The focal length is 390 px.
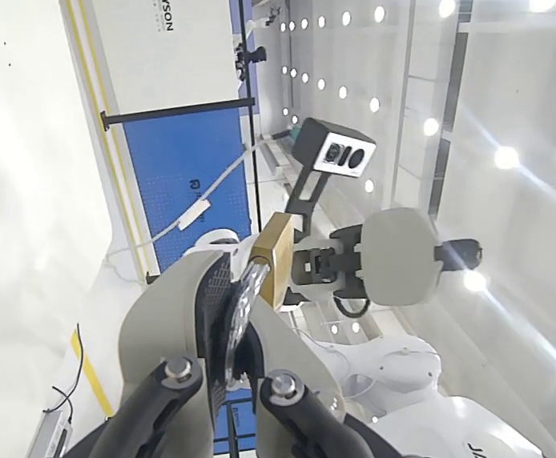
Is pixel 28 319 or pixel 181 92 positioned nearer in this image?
pixel 28 319

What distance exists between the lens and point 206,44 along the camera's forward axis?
2826mm

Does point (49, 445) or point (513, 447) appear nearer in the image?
point (513, 447)

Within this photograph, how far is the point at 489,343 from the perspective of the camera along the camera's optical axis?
615.1 cm

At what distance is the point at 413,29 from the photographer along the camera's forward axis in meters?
7.067

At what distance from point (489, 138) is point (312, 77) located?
4.152 metres

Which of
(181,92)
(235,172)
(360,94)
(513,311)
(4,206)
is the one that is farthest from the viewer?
(360,94)

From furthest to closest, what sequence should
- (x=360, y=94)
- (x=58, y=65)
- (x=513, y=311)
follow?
(x=360, y=94)
(x=513, y=311)
(x=58, y=65)

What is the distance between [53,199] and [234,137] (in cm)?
278.1

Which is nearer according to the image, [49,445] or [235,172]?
[49,445]

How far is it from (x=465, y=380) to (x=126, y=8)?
6730mm

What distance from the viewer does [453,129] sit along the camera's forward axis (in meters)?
6.696

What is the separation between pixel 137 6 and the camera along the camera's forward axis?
8.809ft

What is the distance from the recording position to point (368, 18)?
7863 millimetres

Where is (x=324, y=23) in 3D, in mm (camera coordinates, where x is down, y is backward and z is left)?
(-4332, -8898, -956)

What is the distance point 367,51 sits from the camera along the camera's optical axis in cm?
795.8

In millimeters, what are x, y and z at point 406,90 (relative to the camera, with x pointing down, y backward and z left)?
(-2410, -7332, -2242)

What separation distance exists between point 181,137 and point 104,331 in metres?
1.617

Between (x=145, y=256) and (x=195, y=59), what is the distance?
1.775 metres

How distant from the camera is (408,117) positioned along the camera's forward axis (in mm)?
7325

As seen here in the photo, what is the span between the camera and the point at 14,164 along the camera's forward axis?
367 millimetres

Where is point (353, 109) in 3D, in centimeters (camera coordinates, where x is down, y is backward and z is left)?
(-241.2, -842.3, -152.8)

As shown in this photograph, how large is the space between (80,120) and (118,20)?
257.8 centimetres
